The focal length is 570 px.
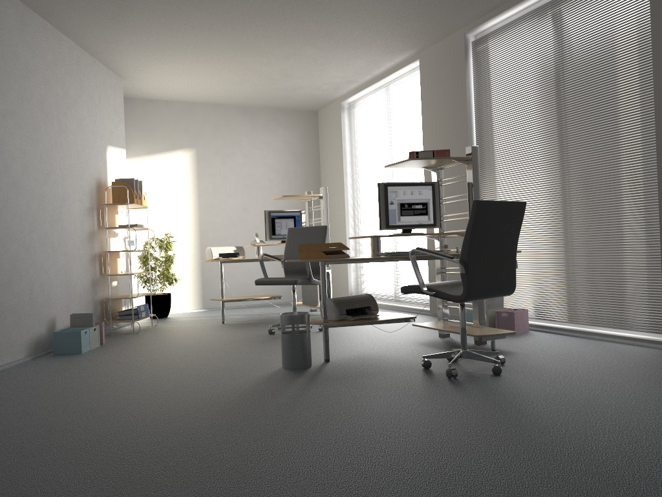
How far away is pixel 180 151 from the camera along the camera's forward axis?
26.7ft

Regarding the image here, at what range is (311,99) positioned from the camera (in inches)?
328

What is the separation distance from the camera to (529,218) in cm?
522

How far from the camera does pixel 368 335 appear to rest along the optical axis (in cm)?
523

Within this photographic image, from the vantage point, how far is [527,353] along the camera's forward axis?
13.4 feet

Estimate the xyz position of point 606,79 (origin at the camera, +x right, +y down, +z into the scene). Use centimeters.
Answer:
(213, -130, 444)

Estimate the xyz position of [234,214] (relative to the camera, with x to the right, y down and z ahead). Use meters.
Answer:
(-1.42, -0.50, 8.45)

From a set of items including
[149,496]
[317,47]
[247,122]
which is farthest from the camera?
[247,122]

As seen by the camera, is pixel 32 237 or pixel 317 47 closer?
pixel 32 237

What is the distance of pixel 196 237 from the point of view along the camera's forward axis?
820 cm

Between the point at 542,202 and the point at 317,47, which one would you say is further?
the point at 317,47

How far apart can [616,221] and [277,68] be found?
4.24 m

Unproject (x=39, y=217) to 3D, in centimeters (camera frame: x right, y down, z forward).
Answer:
(-253, -27, 497)

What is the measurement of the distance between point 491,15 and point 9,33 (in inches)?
167

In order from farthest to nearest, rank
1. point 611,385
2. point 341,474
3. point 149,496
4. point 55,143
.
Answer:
point 55,143
point 611,385
point 341,474
point 149,496

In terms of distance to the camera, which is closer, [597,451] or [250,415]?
[597,451]

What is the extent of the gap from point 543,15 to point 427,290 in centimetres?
298

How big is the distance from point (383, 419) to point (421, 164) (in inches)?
99.3

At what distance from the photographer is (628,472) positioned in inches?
76.4

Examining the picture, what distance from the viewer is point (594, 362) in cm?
368

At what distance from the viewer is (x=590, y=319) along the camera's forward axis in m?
4.66

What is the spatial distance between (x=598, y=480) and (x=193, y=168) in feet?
23.6

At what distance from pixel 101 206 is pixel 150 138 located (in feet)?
6.55
